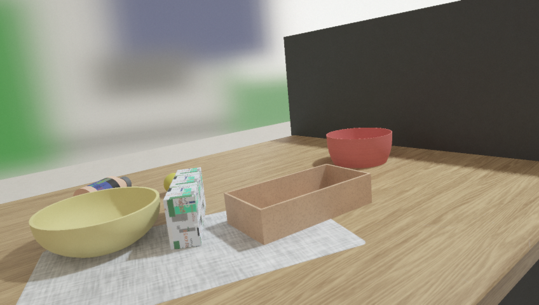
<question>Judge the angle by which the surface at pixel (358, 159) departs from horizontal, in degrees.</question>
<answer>74°</answer>
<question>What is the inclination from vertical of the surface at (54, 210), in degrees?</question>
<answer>3°</answer>
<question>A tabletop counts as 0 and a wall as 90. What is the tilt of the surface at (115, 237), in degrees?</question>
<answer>70°</answer>
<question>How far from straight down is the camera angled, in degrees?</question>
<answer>78°</answer>
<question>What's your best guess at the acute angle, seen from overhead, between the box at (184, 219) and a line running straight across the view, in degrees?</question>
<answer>83°</answer>
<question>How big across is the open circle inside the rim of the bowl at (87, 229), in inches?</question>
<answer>6.4in</answer>
